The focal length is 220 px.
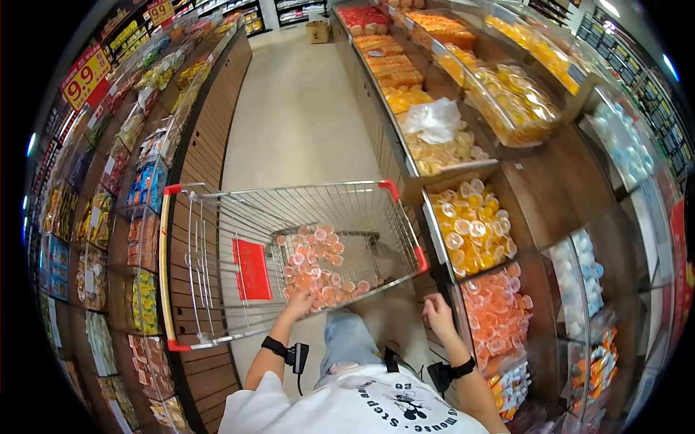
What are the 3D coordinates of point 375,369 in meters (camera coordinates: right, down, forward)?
(0.027, 0.339, 0.387)

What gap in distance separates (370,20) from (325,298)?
1.70m

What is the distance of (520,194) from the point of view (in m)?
0.59

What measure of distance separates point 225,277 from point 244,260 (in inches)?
33.84

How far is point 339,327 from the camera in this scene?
2.690 feet

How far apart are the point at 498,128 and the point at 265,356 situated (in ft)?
2.81

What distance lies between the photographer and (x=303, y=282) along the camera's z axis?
875 millimetres

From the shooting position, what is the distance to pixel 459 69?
2.109 ft

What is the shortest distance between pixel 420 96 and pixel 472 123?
0.34 m

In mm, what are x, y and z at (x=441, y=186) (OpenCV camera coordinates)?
(271, -83, 738)

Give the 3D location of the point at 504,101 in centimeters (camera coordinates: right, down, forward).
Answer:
(43.4, -33.5, 52.1)

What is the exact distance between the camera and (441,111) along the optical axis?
704 mm

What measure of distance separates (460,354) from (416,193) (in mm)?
478

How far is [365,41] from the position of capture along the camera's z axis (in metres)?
1.11

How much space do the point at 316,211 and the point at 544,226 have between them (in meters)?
0.86

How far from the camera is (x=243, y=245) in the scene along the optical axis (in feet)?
2.38

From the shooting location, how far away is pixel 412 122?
697mm

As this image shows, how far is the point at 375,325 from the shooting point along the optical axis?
1.29m
